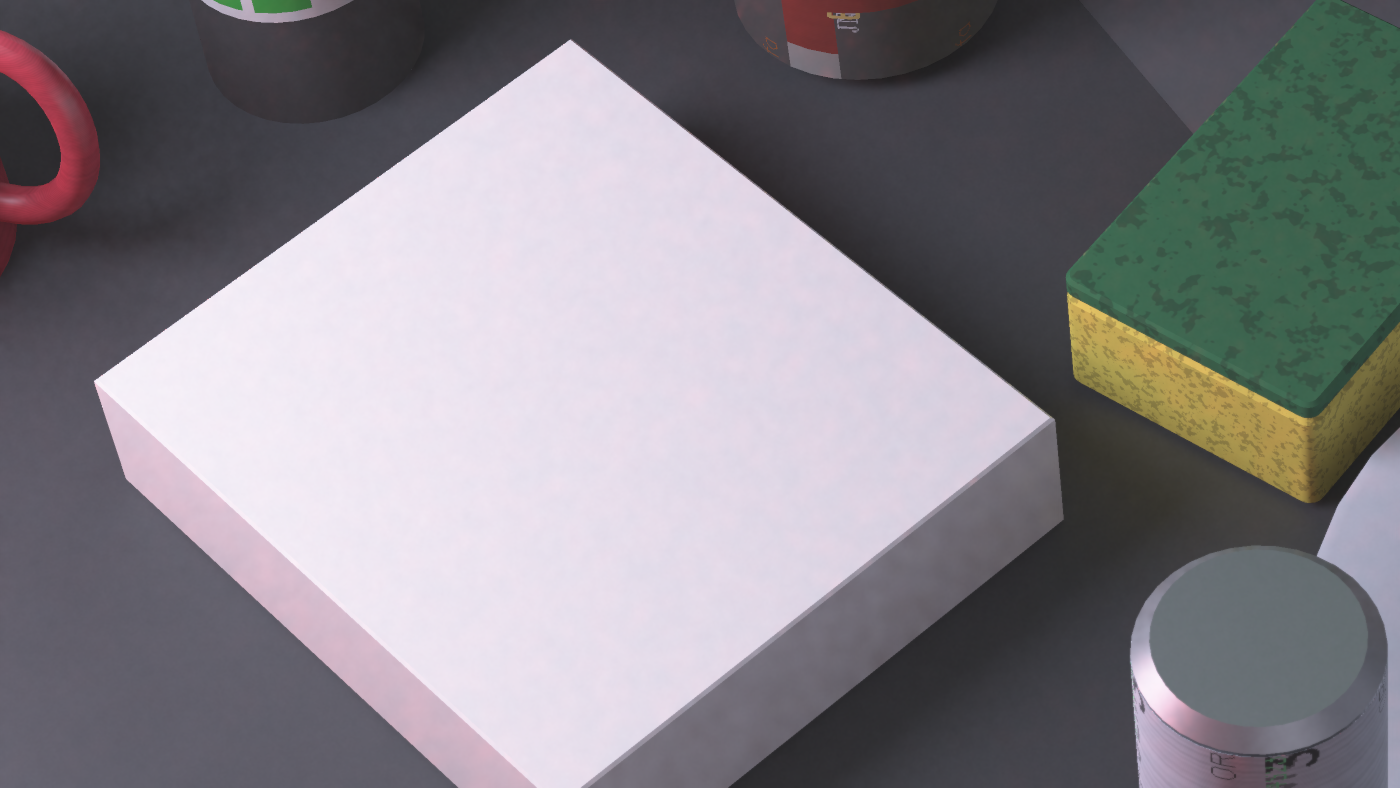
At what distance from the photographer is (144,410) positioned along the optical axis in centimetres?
120.7

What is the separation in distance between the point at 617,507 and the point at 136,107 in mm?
229

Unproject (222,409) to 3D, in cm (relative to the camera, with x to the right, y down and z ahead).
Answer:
(-11.7, 0.4, 120.4)

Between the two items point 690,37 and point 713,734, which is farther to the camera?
point 690,37

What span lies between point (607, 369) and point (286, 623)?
0.332 feet

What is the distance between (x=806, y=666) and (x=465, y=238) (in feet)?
0.492

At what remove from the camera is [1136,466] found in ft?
3.986

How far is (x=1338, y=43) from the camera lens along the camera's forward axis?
1.240 meters

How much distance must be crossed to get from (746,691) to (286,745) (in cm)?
12.0

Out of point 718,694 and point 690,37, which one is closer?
point 718,694

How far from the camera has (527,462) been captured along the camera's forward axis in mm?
1184

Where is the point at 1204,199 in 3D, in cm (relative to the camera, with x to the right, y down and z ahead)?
(12.4, -4.8, 121.3)

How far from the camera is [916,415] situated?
1180 millimetres

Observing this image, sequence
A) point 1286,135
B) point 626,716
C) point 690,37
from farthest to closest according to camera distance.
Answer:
point 690,37, point 1286,135, point 626,716

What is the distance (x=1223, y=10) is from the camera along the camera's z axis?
130.6cm

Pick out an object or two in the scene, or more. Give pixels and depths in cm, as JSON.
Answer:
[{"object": "box", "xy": [583, 448], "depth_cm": 118.4}]

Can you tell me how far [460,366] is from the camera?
3.952ft

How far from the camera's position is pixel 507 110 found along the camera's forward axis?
4.119 ft
